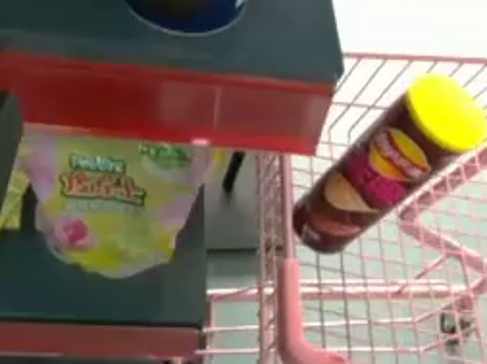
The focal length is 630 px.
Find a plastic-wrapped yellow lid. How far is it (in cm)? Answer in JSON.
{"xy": [447, 114], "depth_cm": 48.6}
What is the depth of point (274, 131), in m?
0.327
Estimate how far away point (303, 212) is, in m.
0.618
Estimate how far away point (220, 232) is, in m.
1.314
